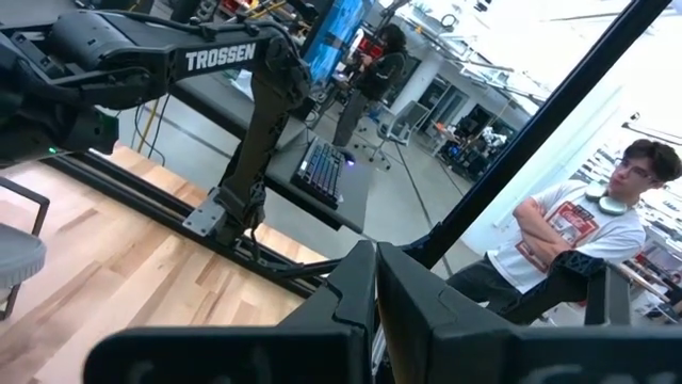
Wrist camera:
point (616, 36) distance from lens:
53 centimeters
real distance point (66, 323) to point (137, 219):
24 centimeters
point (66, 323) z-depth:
44 centimeters
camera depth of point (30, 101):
24 centimeters
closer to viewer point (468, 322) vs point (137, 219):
point (468, 322)
